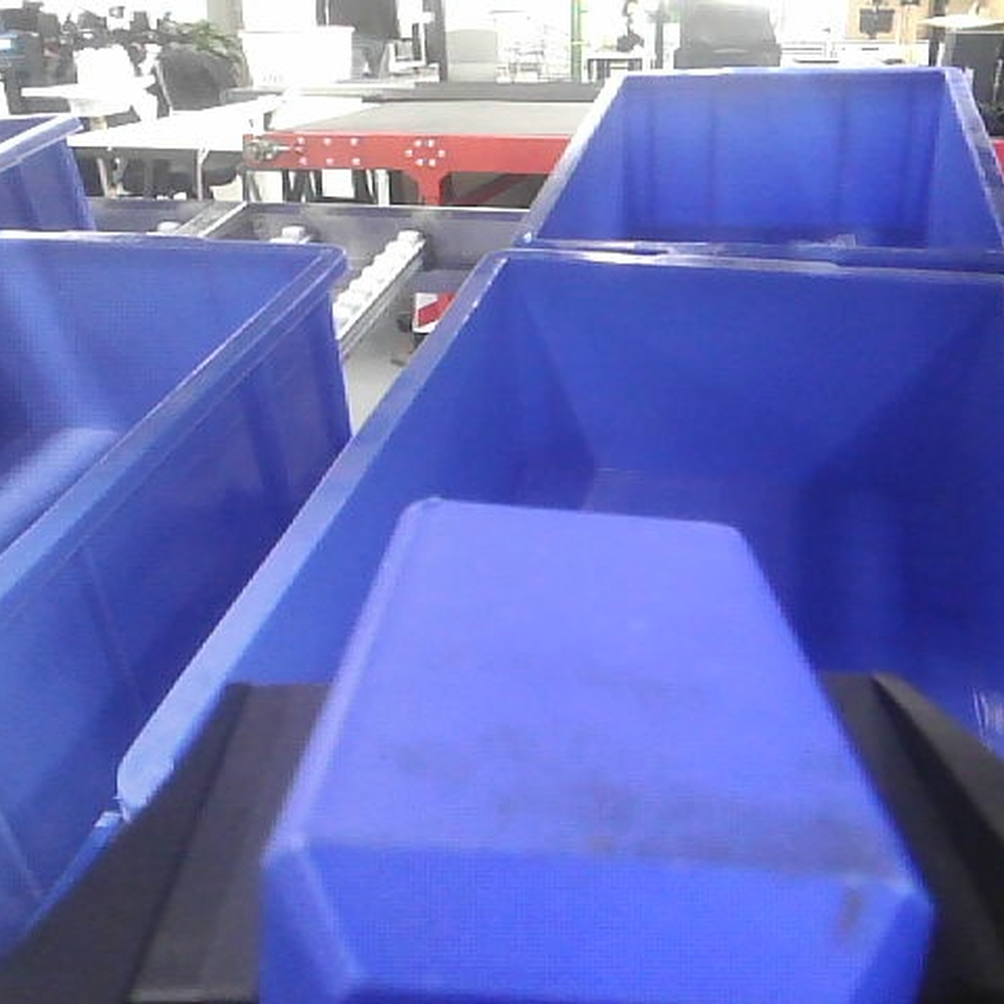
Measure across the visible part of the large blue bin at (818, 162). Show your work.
Actual size ≈ 35.5 cm
Edge pixels: (569, 147), (1001, 173)
Apparent size = √((1001 − 569)² + (173 − 147)²) = 433 px
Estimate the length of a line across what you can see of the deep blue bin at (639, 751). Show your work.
Actual size ≈ 3.9 cm
Edge pixels: (306, 751), (850, 751)
Apparent size = 850 − 306 = 544 px
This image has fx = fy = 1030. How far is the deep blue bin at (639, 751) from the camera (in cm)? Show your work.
Distance = focal length × actual size / apparent size = 1030 × 3.9 / 544 = 7.4 cm
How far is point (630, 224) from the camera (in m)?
1.159
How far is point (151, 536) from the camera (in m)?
0.539
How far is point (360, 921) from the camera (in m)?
0.062
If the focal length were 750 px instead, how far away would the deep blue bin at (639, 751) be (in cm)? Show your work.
Distance = focal length × actual size / apparent size = 750 × 3.9 / 544 = 5.4 cm
